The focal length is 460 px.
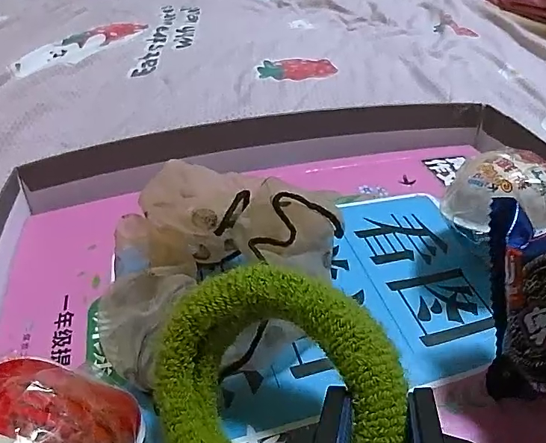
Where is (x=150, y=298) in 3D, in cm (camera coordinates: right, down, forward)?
(-4.3, 2.5, 15.5)

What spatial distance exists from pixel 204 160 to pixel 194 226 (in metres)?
0.113

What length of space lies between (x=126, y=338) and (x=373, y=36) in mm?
470

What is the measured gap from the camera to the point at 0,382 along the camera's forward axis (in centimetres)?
9.8

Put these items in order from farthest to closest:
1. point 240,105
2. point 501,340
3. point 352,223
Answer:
1. point 240,105
2. point 352,223
3. point 501,340

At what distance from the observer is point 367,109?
10.76 inches

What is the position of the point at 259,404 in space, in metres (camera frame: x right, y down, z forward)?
(-0.006, 0.059, 0.143)

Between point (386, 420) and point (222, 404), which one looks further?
point (222, 404)

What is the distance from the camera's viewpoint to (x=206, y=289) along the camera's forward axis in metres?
0.128

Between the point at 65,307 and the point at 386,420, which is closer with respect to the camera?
the point at 386,420

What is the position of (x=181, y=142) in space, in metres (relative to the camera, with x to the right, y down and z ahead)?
(-0.053, -0.045, 0.258)

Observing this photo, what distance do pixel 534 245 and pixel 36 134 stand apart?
0.339 metres

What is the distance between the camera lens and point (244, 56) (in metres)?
0.435

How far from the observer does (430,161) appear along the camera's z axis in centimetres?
27.0

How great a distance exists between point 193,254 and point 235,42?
0.368 meters

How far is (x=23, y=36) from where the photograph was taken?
540 millimetres

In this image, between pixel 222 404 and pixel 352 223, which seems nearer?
pixel 222 404

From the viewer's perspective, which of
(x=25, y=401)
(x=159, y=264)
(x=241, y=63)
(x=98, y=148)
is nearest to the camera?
(x=25, y=401)

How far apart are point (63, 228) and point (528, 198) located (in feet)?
0.744

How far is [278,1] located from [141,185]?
462mm

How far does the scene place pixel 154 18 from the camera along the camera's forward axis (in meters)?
0.551

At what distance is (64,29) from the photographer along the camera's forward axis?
54.4 cm

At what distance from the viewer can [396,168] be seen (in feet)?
0.867
